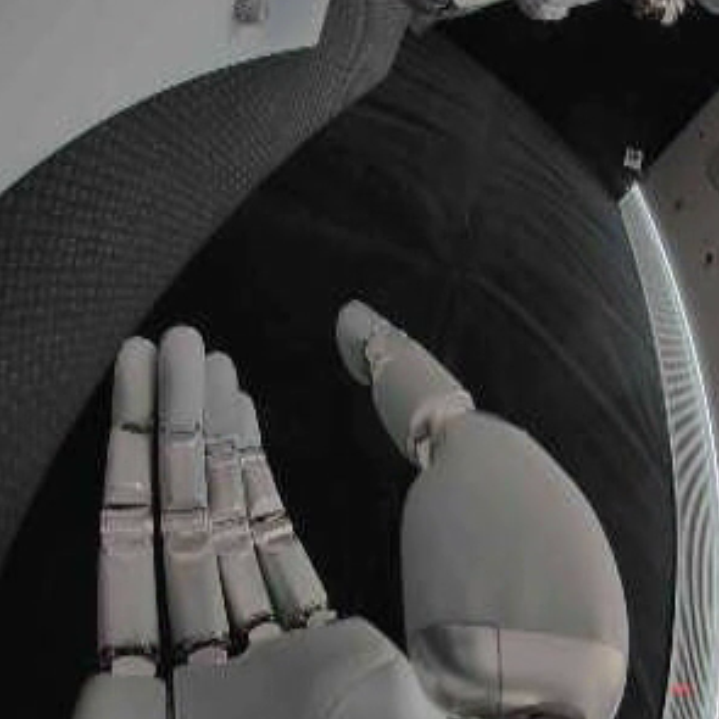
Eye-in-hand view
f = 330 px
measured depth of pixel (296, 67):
30.8 cm
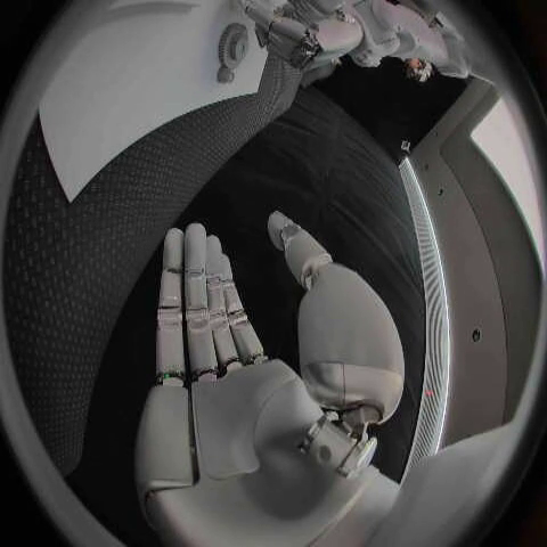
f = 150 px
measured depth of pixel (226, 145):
29.1 cm
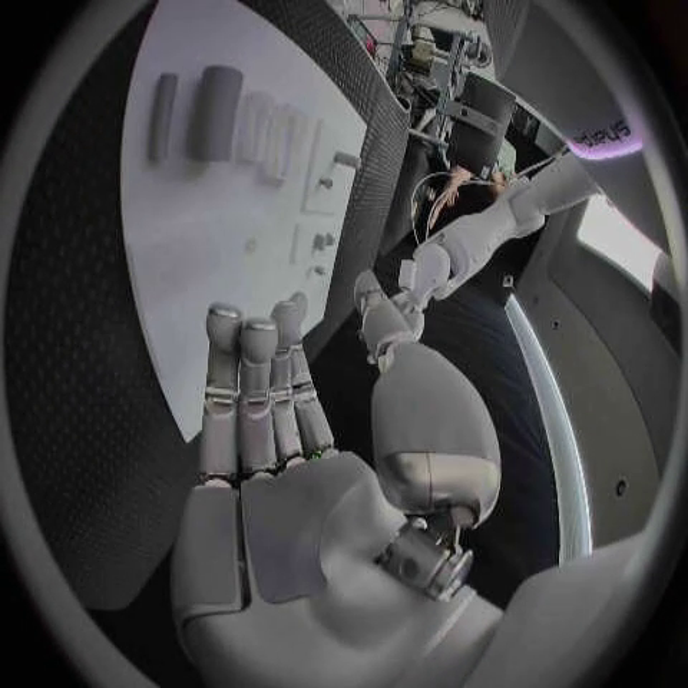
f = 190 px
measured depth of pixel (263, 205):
19.0 cm
